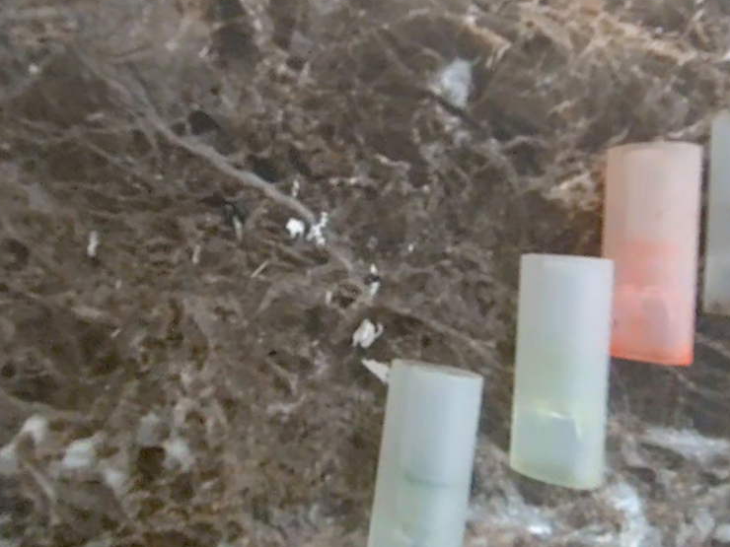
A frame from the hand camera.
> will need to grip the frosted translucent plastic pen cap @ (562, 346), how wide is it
1.5 centimeters.
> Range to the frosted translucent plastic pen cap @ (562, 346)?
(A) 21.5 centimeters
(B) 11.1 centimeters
(B)
